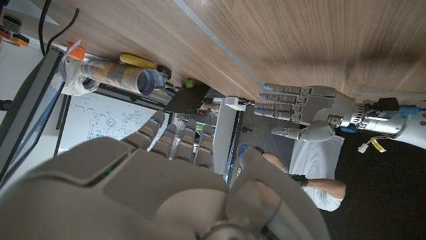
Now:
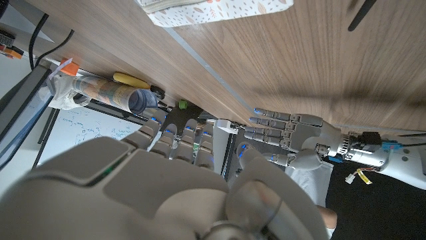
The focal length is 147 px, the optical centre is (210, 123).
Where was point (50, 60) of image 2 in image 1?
[57, 45]
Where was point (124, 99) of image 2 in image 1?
[133, 81]
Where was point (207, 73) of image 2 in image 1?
[215, 45]
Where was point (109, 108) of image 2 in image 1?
[117, 92]
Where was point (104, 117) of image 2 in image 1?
[113, 101]
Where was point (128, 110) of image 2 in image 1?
[138, 91]
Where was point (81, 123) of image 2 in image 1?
[92, 108]
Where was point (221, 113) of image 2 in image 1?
[228, 90]
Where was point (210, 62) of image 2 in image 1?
[218, 32]
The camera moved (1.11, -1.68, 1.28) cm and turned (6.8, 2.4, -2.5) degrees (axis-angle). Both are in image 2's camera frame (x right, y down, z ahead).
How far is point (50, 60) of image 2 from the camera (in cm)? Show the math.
Match in image 1: (57, 45)
Lens distortion: small, but non-square pixels can throw off triangulation
Depth: about 78.6 cm
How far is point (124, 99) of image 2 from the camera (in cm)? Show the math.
Match in image 1: (133, 81)
Lens distortion: small
Corrected for the turn = (133, 81) rotated by (-6.8, -2.4, 2.5) degrees = (129, 95)
Disparity in x = 129 - 124 = 5 px, too small to triangulate
Depth: about 66.1 cm
